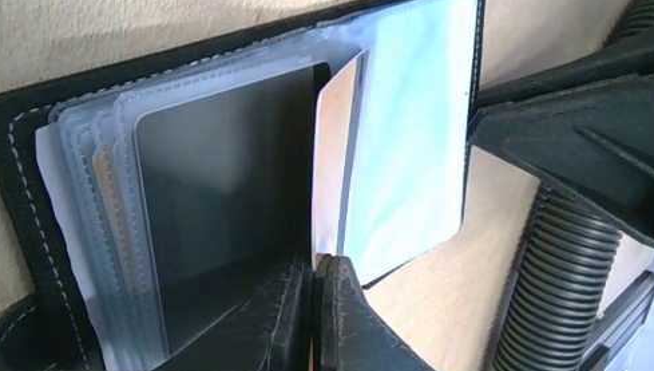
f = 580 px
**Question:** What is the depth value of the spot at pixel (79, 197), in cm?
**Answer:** 11.3 centimeters

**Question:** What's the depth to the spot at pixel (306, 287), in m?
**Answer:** 0.116 meters

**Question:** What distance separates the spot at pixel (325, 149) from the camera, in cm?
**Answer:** 15.7 centimeters

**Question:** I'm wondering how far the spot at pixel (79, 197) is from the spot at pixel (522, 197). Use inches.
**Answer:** 9.6 inches

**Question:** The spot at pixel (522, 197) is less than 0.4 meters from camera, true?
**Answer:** yes

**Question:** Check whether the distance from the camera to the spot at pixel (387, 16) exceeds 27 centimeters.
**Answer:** no

